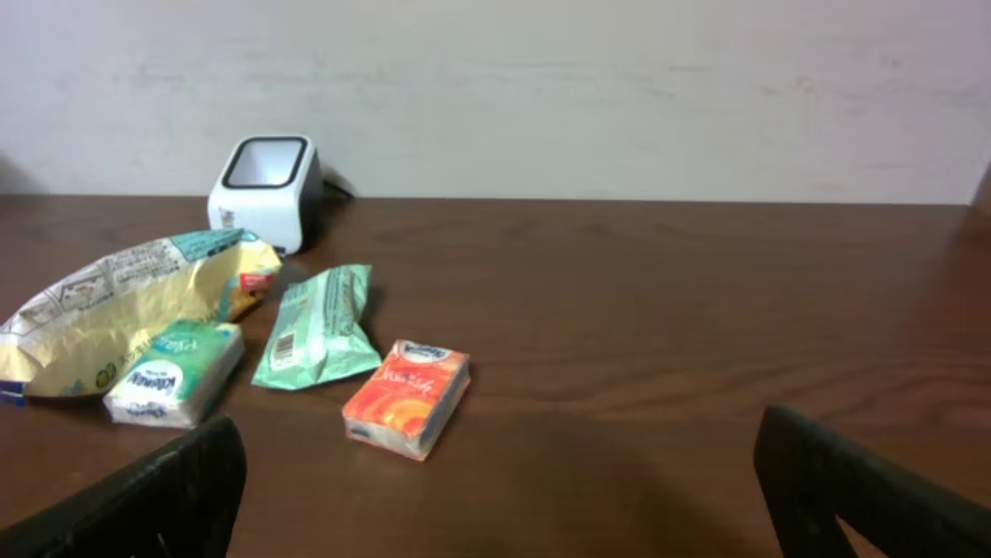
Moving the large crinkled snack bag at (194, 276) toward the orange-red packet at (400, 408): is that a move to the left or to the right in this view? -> Right.
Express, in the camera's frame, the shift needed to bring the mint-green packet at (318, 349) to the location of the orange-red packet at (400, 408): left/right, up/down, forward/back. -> Right 0.062 m, down 0.027 m, back 0.044 m.
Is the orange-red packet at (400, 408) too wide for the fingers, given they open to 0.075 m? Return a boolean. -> False
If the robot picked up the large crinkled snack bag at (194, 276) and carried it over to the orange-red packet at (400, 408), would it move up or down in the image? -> Down.
